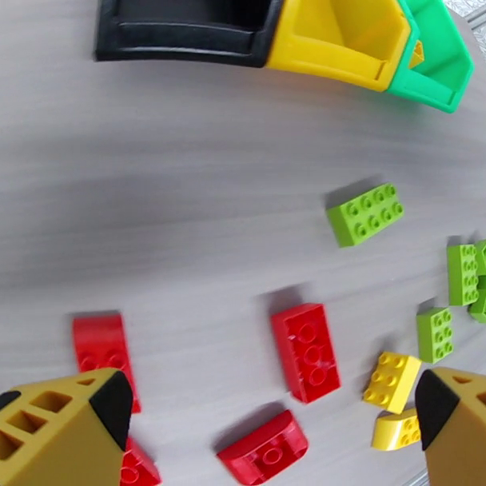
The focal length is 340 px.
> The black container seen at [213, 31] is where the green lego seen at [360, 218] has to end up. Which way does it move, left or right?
left
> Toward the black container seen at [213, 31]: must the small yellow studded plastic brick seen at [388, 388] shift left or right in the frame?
left
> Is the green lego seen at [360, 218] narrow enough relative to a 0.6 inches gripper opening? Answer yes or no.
no
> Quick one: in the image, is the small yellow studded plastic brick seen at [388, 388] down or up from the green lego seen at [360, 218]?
down
